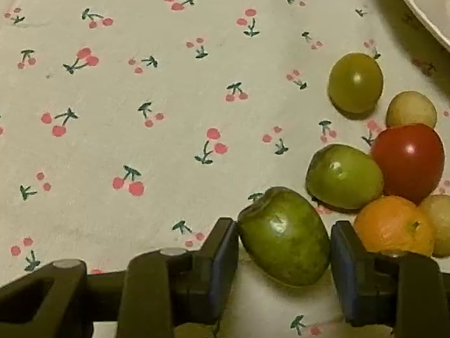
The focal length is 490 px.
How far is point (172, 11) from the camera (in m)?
0.256
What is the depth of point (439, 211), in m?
0.211
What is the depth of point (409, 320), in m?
0.077
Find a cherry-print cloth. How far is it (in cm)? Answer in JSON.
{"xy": [31, 70], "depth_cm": 20.8}
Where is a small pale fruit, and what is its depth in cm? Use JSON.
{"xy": [413, 110], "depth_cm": 24.4}
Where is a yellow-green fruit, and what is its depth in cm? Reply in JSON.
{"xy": [355, 83], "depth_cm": 24.0}
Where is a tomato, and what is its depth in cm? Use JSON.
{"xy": [407, 161], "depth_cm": 21.7}
